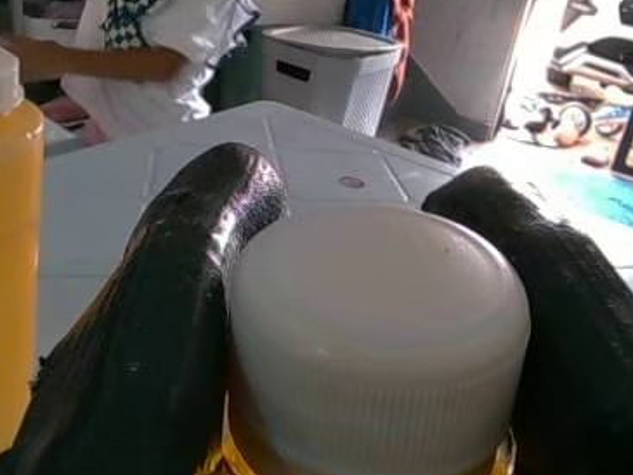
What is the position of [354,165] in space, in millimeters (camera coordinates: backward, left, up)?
(-626, -33, 65)

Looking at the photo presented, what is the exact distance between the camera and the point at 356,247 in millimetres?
71

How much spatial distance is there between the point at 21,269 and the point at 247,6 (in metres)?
0.96

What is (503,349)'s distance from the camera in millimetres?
64

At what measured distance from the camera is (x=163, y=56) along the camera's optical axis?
1.04 m

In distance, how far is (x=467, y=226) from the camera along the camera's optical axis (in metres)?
0.08

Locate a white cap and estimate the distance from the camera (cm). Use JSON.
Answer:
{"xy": [377, 344], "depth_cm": 6.1}

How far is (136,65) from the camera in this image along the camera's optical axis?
1.04m

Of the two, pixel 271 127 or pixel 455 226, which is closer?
pixel 455 226

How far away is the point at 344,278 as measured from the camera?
6.7cm

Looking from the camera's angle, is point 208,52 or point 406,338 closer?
point 406,338

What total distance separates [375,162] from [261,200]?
56.6cm

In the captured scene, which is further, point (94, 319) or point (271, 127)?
point (271, 127)

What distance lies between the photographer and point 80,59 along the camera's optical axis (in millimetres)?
1023

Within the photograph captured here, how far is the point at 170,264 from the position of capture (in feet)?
0.21

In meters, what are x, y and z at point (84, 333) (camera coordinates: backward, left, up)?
(-0.061, 0.020, -0.008)

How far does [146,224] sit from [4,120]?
0.449ft
